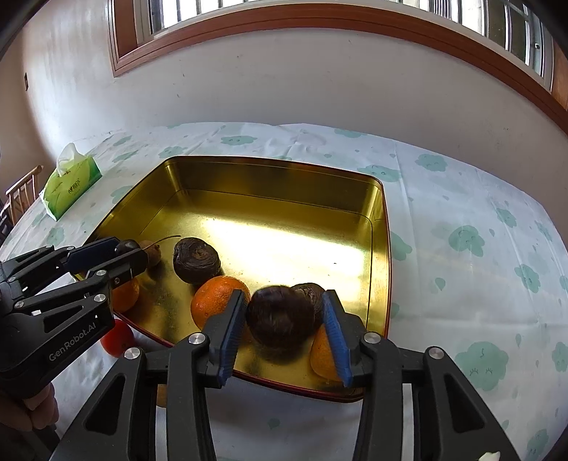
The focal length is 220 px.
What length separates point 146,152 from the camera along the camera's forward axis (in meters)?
0.38

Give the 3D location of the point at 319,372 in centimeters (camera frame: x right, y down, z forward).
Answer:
(2.1, 8.1, 10.8)

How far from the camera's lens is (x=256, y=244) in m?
0.20

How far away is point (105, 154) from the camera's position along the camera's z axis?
42.9cm

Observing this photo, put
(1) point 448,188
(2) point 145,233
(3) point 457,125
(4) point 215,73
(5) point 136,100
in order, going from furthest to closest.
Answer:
1. (5) point 136,100
2. (4) point 215,73
3. (3) point 457,125
4. (1) point 448,188
5. (2) point 145,233

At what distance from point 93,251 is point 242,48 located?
21.75 inches

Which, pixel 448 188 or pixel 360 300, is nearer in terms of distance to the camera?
pixel 360 300

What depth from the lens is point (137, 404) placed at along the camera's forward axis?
0.128ft

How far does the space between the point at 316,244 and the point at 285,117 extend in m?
0.44

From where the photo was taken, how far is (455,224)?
0.696 feet

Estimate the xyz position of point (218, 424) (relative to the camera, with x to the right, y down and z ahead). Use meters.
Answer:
(-0.041, 0.121, 0.096)

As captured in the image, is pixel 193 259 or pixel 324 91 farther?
pixel 324 91

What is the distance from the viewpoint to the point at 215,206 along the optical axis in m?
0.24

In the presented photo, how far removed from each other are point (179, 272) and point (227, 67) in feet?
1.83

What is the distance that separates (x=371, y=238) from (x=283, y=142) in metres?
0.23

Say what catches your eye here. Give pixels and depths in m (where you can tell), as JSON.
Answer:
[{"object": "wooden chair", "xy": [19, 196]}, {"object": "wrinkled dark fruit", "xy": [281, 316], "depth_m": 0.113}]

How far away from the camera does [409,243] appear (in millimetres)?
196

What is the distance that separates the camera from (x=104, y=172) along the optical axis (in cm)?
34.7
